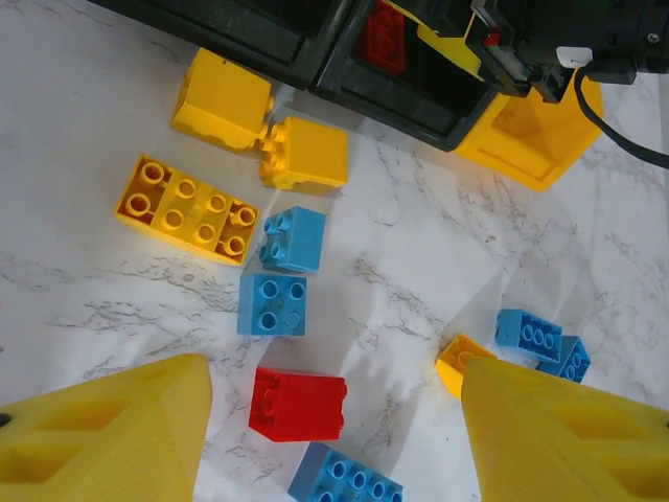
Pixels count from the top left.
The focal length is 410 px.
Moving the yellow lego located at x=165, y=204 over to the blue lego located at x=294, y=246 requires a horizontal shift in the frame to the right.
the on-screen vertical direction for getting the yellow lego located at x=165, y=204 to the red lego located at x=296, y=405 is down
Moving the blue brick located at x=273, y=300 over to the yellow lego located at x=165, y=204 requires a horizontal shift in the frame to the left.
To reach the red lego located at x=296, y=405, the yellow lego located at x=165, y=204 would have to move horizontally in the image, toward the right.
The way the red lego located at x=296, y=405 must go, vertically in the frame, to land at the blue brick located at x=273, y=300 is up.
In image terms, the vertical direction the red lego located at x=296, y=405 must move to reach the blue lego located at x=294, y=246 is up.
